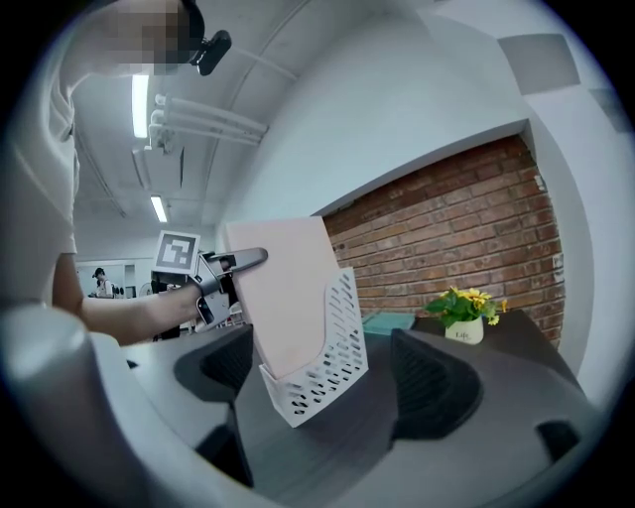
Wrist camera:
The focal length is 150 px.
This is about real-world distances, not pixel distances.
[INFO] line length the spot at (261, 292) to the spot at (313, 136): 112.3 cm
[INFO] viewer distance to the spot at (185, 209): 308.0 cm
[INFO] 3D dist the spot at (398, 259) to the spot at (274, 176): 128.4 cm
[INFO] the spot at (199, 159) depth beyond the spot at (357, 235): 112.0 cm
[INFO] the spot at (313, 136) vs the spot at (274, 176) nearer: The spot at (313, 136)
